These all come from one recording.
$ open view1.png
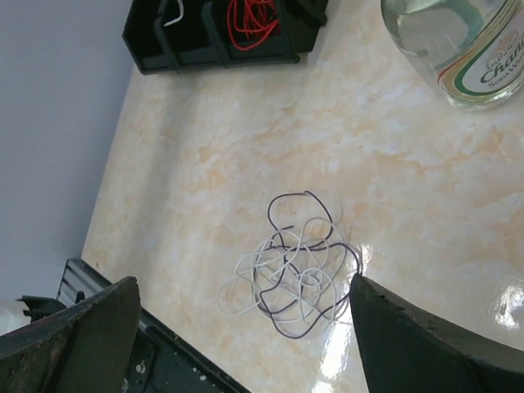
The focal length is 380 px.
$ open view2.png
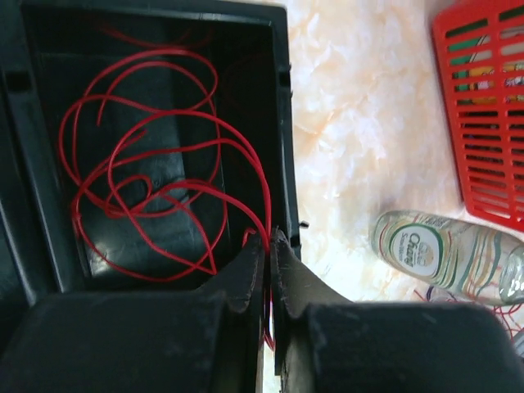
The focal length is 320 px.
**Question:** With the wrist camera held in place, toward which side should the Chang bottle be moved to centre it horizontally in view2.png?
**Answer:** Left.

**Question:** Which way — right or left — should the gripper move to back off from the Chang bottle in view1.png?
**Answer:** Left.

